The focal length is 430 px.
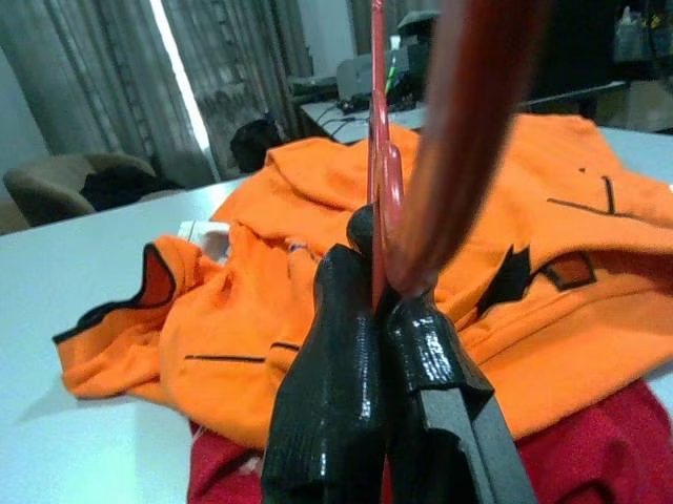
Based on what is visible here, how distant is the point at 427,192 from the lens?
0.065 meters

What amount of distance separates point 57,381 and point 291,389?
0.963ft

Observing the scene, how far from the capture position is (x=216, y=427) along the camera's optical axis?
0.179 meters

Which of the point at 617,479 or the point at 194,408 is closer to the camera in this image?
the point at 617,479

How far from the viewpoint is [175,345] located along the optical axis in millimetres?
233

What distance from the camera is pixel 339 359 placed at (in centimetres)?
6.4

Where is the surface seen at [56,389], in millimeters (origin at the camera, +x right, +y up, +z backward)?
(-185, -90, -279)

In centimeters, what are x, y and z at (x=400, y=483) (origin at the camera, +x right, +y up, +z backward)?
(0.9, -3.6, -6.5)

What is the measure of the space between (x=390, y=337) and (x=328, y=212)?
0.272m

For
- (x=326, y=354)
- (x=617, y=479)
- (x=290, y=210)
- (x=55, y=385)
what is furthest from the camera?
(x=290, y=210)

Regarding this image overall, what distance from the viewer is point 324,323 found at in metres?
0.071

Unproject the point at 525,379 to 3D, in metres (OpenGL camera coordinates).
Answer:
(0.068, -0.047, -0.156)

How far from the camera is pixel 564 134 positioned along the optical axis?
0.435 metres

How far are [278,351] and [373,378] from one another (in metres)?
0.140

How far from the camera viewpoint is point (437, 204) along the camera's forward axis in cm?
6.4

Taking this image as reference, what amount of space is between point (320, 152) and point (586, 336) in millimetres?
389

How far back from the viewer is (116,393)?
25.8 cm

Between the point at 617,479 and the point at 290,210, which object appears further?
the point at 290,210

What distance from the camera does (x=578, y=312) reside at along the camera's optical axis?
0.599 ft

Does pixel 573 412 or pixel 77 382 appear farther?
pixel 77 382

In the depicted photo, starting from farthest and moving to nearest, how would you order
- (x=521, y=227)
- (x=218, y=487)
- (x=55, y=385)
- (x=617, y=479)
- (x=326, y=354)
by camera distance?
1. (x=55, y=385)
2. (x=521, y=227)
3. (x=218, y=487)
4. (x=617, y=479)
5. (x=326, y=354)

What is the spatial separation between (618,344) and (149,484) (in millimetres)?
214

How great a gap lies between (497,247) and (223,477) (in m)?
0.165
